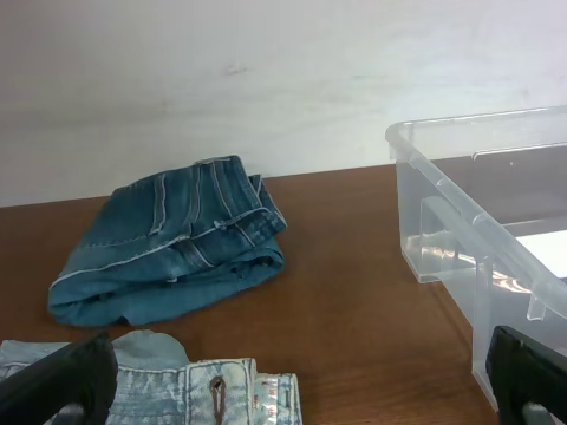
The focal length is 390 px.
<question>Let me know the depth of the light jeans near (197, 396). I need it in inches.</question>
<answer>9.6 inches</answer>
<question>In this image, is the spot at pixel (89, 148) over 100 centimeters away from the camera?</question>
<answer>no</answer>
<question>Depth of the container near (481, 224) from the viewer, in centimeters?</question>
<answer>20.8 centimeters</answer>
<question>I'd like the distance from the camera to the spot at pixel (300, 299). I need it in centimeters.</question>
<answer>36.5 centimeters</answer>
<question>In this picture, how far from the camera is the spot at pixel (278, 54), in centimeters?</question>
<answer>53.3 centimeters</answer>
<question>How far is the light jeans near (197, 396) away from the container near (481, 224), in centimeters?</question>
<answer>20.0 centimeters</answer>
